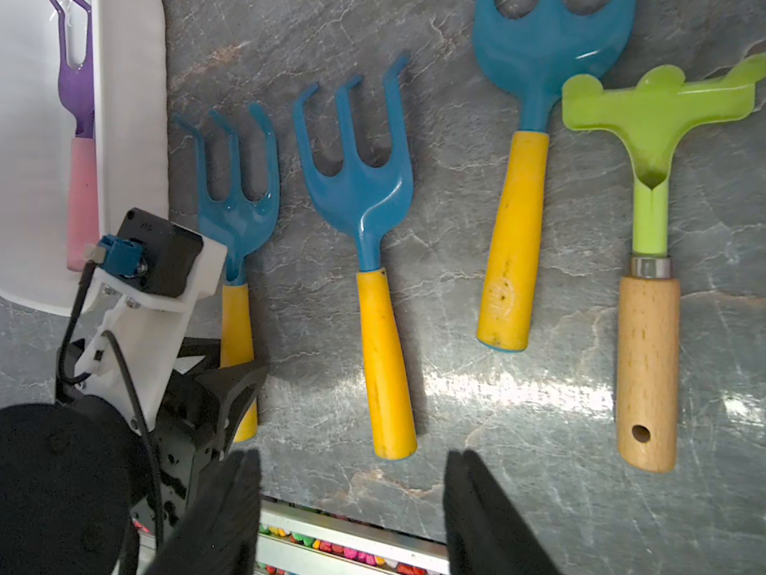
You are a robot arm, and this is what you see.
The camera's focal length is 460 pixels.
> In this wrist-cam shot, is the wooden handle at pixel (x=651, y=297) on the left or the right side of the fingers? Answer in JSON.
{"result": "right"}
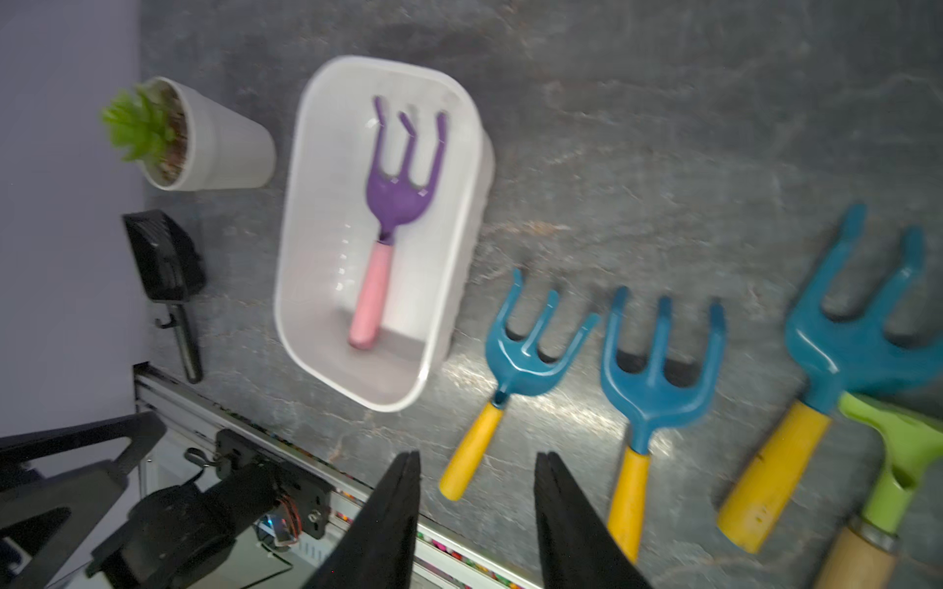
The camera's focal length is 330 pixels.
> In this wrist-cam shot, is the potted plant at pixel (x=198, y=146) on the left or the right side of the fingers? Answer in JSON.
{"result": "left"}
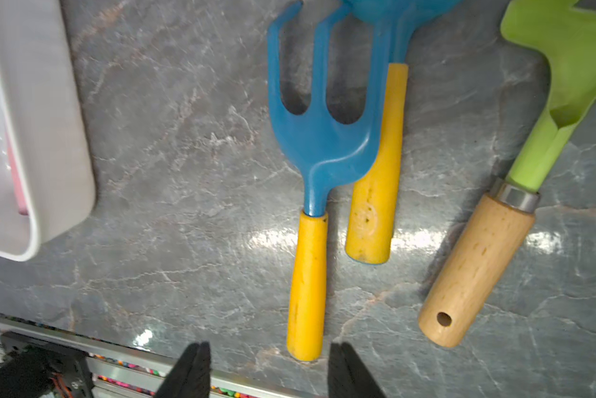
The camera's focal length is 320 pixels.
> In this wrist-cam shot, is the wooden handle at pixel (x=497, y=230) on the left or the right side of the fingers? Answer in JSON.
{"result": "right"}
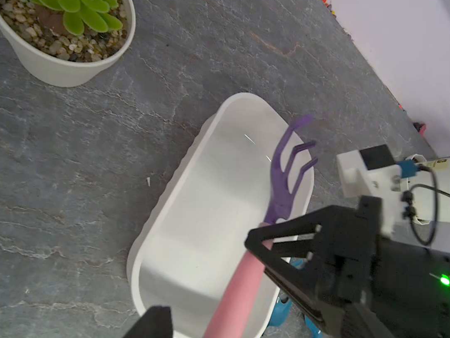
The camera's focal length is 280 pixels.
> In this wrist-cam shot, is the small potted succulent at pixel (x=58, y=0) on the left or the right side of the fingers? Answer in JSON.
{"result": "left"}
